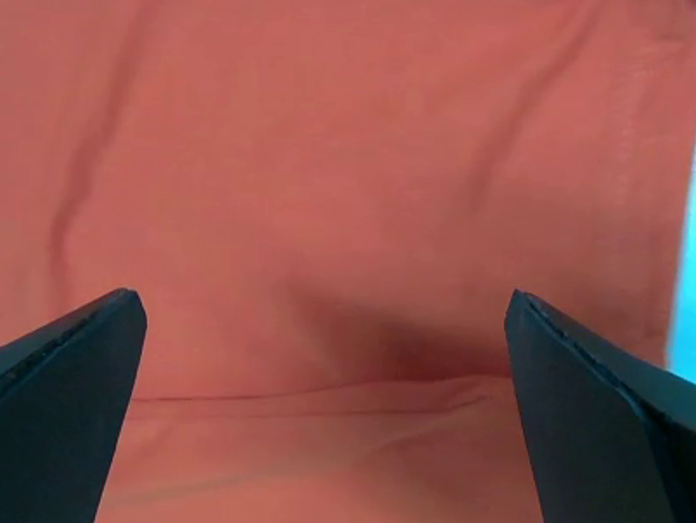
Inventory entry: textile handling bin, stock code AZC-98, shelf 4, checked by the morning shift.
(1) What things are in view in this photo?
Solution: A large piece of reddish fabric, two dark gripper fingers and a strip of bright blue at the right edge.
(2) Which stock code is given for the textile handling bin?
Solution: AZC-98
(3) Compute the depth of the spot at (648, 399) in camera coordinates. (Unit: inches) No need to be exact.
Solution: 3
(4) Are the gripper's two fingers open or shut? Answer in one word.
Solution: Open
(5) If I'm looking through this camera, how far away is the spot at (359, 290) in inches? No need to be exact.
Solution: 10
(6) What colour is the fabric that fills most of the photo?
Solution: orange-red
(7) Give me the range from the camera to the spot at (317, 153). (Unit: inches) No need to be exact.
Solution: 10
